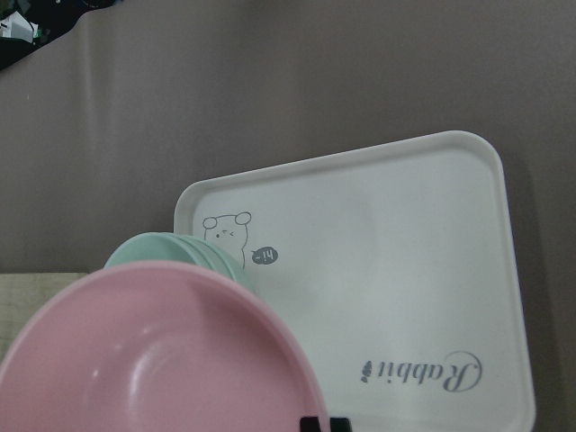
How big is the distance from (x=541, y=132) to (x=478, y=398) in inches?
7.38

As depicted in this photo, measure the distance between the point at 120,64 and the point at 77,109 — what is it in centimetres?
9.4

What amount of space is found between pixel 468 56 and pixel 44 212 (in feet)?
1.819

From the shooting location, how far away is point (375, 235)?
33.5cm

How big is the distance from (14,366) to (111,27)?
514 mm

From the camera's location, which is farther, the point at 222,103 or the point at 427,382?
the point at 222,103

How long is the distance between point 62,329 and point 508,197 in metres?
0.284

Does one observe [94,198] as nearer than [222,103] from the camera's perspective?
No

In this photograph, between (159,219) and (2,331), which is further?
(2,331)

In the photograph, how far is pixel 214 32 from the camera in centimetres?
46.0

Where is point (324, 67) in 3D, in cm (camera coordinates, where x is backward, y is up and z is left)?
(-38.3, 13.6, -3.3)

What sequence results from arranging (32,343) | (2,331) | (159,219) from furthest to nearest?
1. (2,331)
2. (159,219)
3. (32,343)

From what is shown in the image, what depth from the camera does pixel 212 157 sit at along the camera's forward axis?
0.436 meters

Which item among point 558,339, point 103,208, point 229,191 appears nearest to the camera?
point 558,339

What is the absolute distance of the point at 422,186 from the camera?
32.2 centimetres

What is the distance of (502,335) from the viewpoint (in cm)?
28.0

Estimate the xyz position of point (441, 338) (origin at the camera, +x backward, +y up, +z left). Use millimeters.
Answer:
(-299, -89, -109)

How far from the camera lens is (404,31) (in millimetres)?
349

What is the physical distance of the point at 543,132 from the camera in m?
0.287

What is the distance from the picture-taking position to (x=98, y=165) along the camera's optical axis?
1.743 ft

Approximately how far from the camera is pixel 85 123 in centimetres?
55.9

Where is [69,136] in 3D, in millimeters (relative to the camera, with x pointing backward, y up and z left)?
(-573, 108, 302)

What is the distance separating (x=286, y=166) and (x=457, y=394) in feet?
0.739
